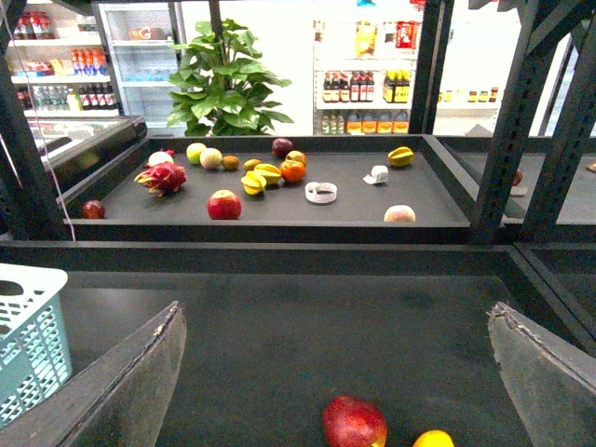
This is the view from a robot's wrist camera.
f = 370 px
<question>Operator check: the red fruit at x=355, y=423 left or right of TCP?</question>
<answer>Right</answer>
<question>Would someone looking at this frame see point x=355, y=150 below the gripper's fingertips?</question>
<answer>No</answer>
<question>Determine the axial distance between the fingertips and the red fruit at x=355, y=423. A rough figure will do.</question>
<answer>21 centimeters</answer>
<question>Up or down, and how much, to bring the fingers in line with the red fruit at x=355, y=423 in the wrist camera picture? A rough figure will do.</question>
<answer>39 centimeters down</answer>
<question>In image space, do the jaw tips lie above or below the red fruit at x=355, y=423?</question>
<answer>Above</answer>
